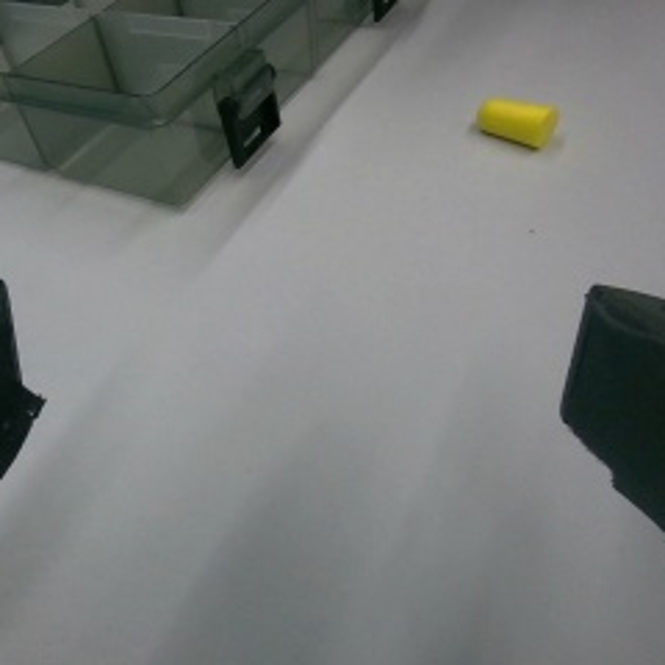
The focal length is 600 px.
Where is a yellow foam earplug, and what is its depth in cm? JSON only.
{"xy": [519, 120], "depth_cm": 19.4}
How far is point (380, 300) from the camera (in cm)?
16.4
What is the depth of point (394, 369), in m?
0.149
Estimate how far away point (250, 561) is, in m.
0.124
